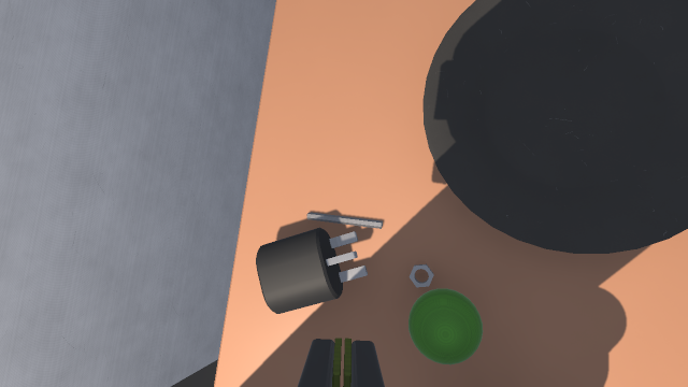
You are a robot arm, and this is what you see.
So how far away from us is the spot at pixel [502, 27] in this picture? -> Approximately 0.228 m.
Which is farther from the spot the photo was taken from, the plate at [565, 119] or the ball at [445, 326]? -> The plate is more distant.
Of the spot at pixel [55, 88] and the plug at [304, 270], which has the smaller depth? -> Going with the plug at [304, 270].
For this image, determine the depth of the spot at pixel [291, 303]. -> About 0.222 m.
